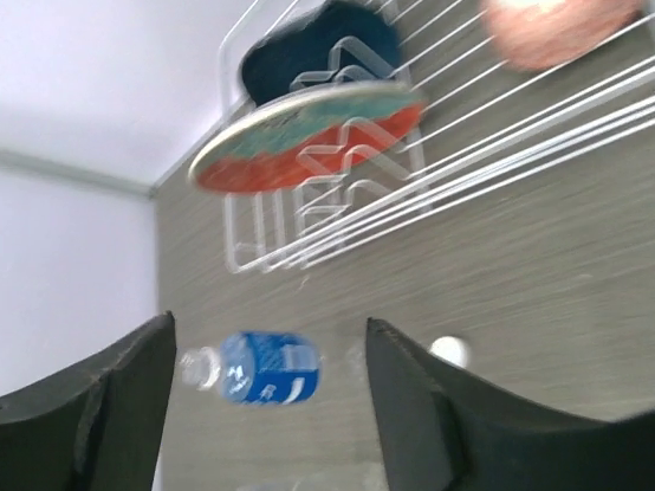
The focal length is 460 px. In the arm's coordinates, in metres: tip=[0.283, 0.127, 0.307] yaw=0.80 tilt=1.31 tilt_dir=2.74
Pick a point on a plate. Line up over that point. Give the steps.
Plate: at (251, 159)
Where the gripper would land: (609, 359)
Gap right in the picture ~ -0.227 m
Gap up in the picture ~ 0.198 m
Picture right, in the arm's axes = (cos(yaw), sin(yaw)) = (cos(0.80), sin(0.80)) = (0.697, 0.717)
Picture up, in the arm's axes = (-sin(yaw), cos(yaw)) = (-0.717, 0.697)
Move = gap right * picture right + gap up * picture up = -0.227 * (0.697, 0.717) + 0.198 * (-0.717, 0.697) = (-0.300, -0.025) m
New position = tip + move = (0.283, 0.127) + (-0.300, -0.025) = (-0.017, 0.102) m
Distance to move = sqrt((-0.300)**2 + (-0.025)**2) = 0.301 m
Lined up before the move (within 0.02 m)? 0.301 >= 0.02, so no
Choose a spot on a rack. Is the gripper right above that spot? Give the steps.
Rack: at (454, 160)
Where the gripper would land: (609, 359)
Gap right in the picture ~ -0.092 m
Gap up in the picture ~ 0.184 m
Picture right, in the arm's axes = (cos(yaw), sin(yaw)) = (cos(0.80), sin(0.80)) = (0.697, 0.717)
Picture up, in the arm's axes = (-sin(yaw), cos(yaw)) = (-0.717, 0.697)
Move = gap right * picture right + gap up * picture up = -0.092 * (0.697, 0.717) + 0.184 * (-0.717, 0.697) = (-0.196, 0.062) m
New position = tip + move = (0.283, 0.127) + (-0.196, 0.062) = (0.087, 0.189) m
Distance to move = sqrt((-0.196)**2 + 0.062**2) = 0.206 m
Lined up (within 0.02 m)? 0.206 >= 0.02, so no
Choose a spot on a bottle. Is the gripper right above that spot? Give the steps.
Bottle: at (259, 367)
Where the gripper would land: (609, 359)
Gap right in the picture ~ -0.189 m
Gap up in the picture ~ -0.004 m
Picture right, in the arm's axes = (cos(yaw), sin(yaw)) = (cos(0.80), sin(0.80)) = (0.697, 0.717)
Picture up, in the arm's axes = (-sin(yaw), cos(yaw)) = (-0.717, 0.697)
Move = gap right * picture right + gap up * picture up = -0.189 * (0.697, 0.717) + (-0.004) * (-0.717, 0.697) = (-0.129, -0.138) m
New position = tip + move = (0.283, 0.127) + (-0.129, -0.138) = (0.154, -0.011) m
Distance to move = sqrt((-0.129)**2 + (-0.138)**2) = 0.189 m
Lined up (within 0.02 m)? 0.189 >= 0.02, so no
